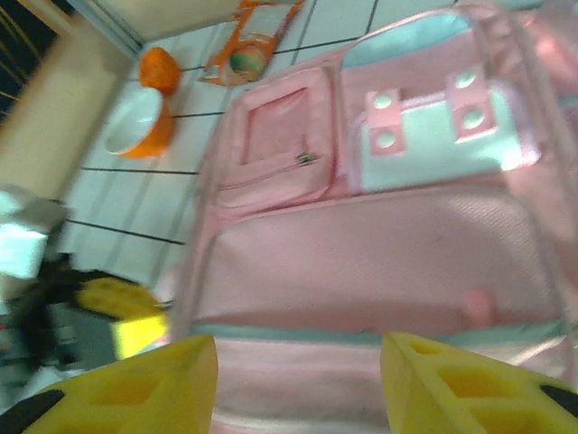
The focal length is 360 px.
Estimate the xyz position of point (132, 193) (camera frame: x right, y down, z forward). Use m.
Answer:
(-0.240, -0.043, 0.546)

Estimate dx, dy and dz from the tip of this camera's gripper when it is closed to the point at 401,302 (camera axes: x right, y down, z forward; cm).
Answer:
(6.5, 1.4, 12.0)

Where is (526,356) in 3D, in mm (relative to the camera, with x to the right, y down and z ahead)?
(115, 66, 171)

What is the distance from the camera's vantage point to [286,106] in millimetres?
348

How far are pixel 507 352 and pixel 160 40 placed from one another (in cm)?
78.3

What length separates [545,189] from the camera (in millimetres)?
200

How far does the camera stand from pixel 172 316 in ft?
0.880

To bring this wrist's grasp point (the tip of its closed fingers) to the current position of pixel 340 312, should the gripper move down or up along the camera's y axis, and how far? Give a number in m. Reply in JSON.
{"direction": "down", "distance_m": 0.024}

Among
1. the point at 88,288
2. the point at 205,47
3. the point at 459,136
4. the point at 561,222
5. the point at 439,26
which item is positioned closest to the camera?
the point at 561,222

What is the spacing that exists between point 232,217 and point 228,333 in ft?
0.351

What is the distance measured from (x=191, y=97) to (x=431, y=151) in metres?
0.441

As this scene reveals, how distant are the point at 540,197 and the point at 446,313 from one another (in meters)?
0.084

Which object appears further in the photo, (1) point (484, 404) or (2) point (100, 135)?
(2) point (100, 135)

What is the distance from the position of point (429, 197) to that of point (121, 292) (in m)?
0.233

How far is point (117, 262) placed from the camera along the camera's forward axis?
496mm

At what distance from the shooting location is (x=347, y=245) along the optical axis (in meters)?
0.243

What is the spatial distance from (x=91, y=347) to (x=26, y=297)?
0.179 feet

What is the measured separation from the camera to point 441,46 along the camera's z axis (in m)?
0.281

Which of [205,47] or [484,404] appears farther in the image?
[205,47]

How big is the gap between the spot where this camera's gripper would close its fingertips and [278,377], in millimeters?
132

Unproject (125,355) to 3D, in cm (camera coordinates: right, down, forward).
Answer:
(-11.5, 9.6, 25.1)

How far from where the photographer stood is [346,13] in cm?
47.7

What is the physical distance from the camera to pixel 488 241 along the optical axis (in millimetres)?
203

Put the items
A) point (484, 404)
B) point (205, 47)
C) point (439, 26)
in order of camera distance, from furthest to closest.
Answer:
point (205, 47), point (439, 26), point (484, 404)

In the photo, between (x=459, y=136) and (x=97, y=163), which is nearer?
(x=459, y=136)

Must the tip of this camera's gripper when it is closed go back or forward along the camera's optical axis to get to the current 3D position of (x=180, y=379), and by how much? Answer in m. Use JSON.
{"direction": "back", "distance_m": 0.024}

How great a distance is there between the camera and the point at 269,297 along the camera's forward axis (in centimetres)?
25.1
